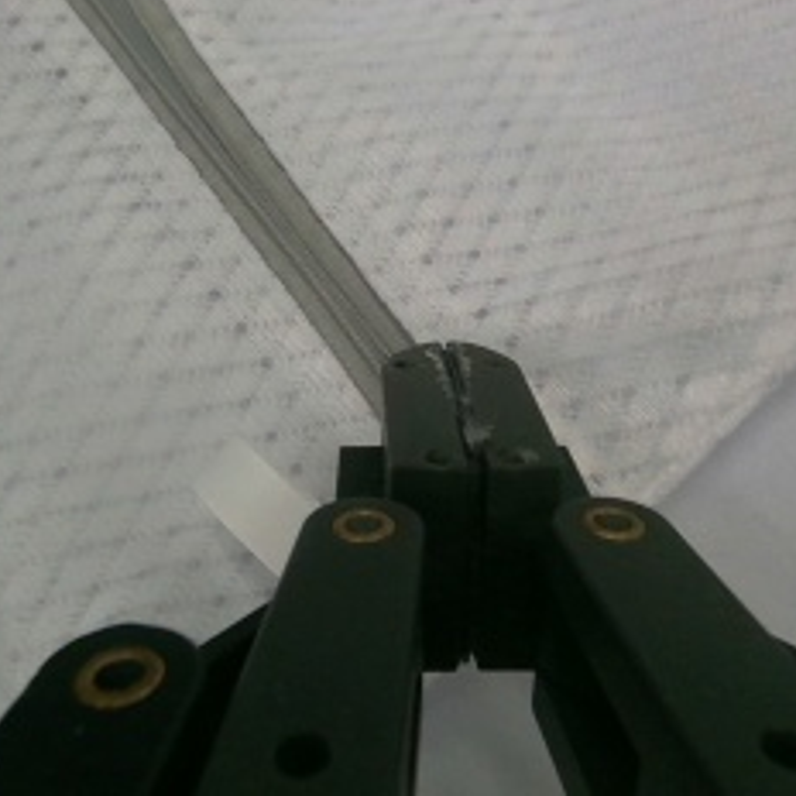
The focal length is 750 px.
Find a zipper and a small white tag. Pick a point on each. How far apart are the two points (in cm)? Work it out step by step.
Zipper: pixel (224, 162), depth: about 13.2 cm
Small white tag: pixel (248, 495), depth: about 9.3 cm
Gap across the image: about 5.5 cm
Depth gap = 13.2 - 9.3 = 3.9 cm
Straight-line distance = sqrt(gap across the image^2 + depth gap^2) = sqrt(5.5^2 + 3.9^2) = 6.7 cm
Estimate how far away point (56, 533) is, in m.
0.095
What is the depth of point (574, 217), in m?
0.124
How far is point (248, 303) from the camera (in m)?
0.105
